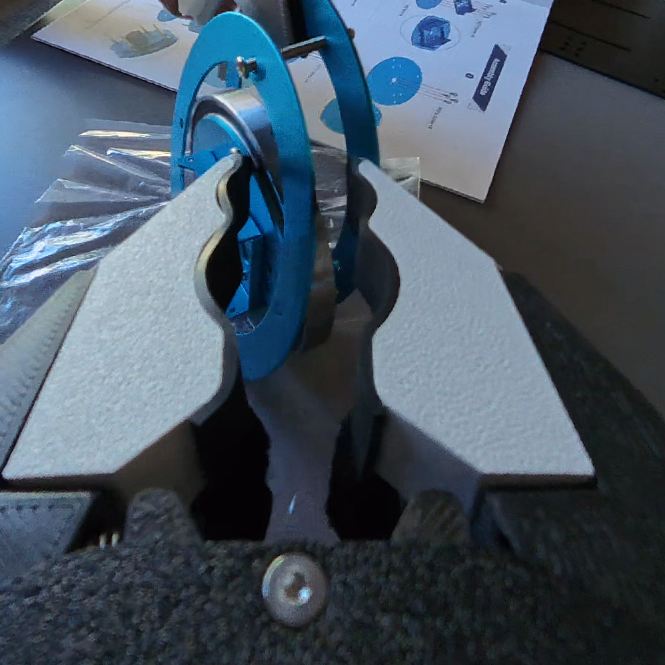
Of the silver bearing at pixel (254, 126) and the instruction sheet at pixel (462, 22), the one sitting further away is the instruction sheet.
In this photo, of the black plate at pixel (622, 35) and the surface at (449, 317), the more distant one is the black plate at pixel (622, 35).
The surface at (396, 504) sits 19.6 cm from the camera.
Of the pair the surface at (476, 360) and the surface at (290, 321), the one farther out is the surface at (290, 321).
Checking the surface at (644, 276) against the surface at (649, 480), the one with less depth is the surface at (649, 480).
